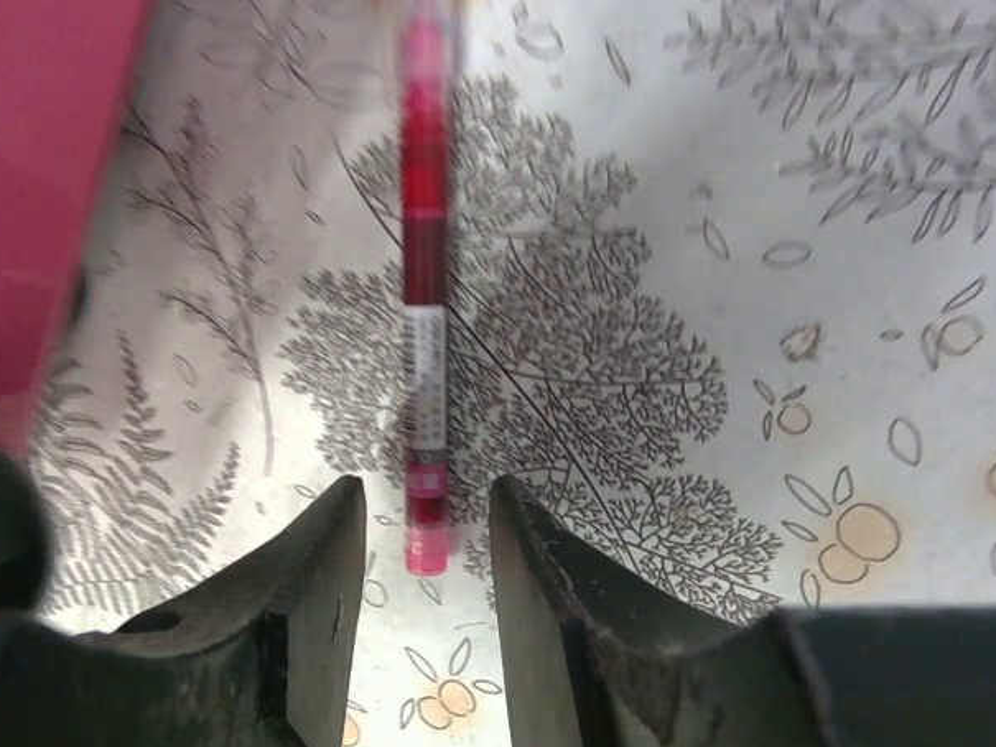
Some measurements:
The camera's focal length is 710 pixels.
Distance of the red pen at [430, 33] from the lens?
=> ~14 cm
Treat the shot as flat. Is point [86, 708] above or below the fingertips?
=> below
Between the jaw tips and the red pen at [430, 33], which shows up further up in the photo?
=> the red pen at [430, 33]
